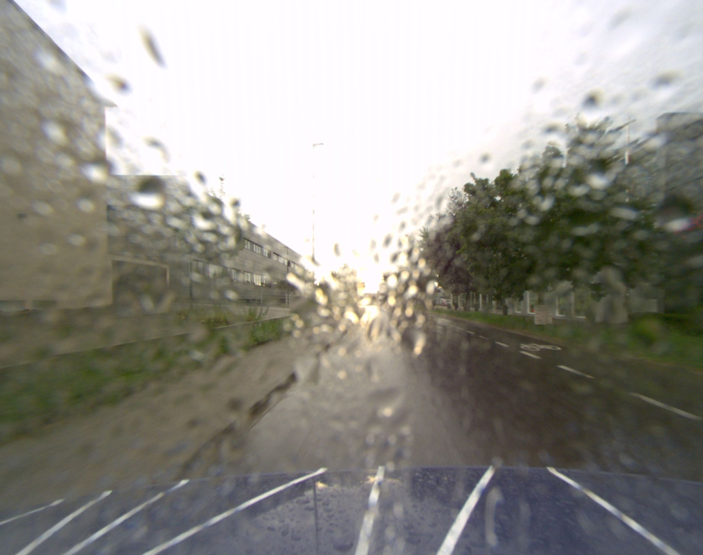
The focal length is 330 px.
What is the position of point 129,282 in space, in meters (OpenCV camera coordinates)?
(-12.18, 0.39, 19.70)

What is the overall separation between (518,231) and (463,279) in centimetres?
1209

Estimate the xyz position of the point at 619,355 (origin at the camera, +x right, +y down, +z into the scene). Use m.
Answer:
(6.71, 1.94, 7.47)

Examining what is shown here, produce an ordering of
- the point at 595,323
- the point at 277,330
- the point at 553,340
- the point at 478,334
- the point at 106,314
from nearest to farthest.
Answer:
the point at 553,340 < the point at 277,330 < the point at 478,334 < the point at 106,314 < the point at 595,323

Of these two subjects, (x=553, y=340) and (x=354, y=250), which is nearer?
(x=553, y=340)

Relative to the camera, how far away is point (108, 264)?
1834 cm

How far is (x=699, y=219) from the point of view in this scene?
1207cm

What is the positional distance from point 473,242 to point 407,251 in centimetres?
3194

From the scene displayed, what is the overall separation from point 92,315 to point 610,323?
994 inches

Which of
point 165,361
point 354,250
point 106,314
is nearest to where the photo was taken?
point 165,361

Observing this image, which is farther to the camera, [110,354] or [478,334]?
[478,334]

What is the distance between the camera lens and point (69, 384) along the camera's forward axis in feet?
16.1

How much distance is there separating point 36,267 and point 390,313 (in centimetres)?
6309

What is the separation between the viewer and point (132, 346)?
24.3 feet

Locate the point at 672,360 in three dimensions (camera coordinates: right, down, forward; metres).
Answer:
(7.03, 1.80, 6.39)

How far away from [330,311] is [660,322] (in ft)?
61.4

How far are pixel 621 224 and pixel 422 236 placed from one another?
36.6 meters

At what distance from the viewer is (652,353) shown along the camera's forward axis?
7.23 meters

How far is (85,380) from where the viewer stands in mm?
5016

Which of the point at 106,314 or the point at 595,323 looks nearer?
the point at 106,314

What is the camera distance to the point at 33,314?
14.3 metres

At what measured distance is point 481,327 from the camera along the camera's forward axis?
56.9 ft

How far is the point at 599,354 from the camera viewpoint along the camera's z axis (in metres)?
7.72
